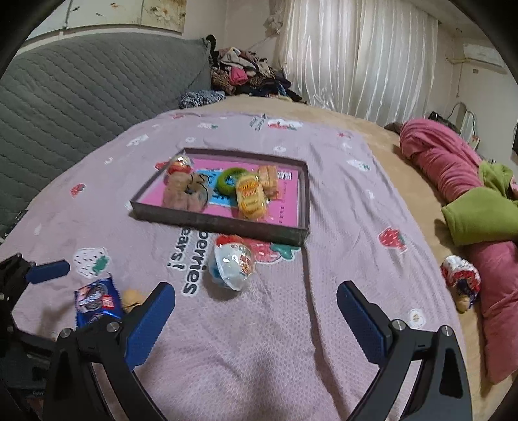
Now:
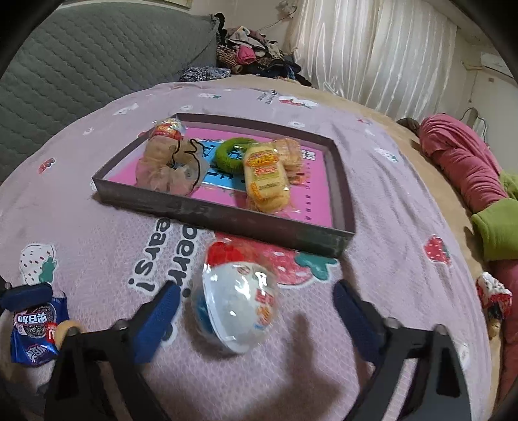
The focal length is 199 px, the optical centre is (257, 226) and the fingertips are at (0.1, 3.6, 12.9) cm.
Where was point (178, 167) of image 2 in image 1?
[192, 193]
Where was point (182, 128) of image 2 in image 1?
[191, 162]
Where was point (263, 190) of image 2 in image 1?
[248, 206]
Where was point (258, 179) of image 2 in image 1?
[245, 199]
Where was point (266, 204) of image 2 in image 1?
[250, 215]
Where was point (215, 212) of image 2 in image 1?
[219, 222]
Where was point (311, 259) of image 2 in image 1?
[281, 247]
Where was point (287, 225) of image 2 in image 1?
[265, 227]
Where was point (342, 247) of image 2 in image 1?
[303, 239]
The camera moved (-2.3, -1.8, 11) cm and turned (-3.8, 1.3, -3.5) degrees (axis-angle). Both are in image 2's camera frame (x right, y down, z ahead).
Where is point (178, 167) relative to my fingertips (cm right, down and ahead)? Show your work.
In image 1: (192, 193)
Lens distortion: too large to triangulate
Estimated depth ≈ 20.6 cm
Right of the camera ≈ -9.0 cm
Down from the camera ≈ -6.7 cm
Offset = (right, down, depth) − fingertips = (-9.0, -6.7, 20.6) − (0.1, 3.6, 12.9) = (-9.1, -10.3, 7.7) cm
Between the fingers? no
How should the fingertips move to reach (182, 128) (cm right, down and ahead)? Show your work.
In image 1: (191, 162)
Lens distortion: too large to triangulate
Estimated depth ≈ 26.9 cm
Right of the camera ≈ -11.7 cm
Down from the camera ≈ -15.4 cm
Offset = (right, down, depth) − fingertips = (-11.7, -15.4, 26.9) − (0.1, 3.6, 12.9) = (-11.8, -19.0, 14.0) cm
Between the fingers? no
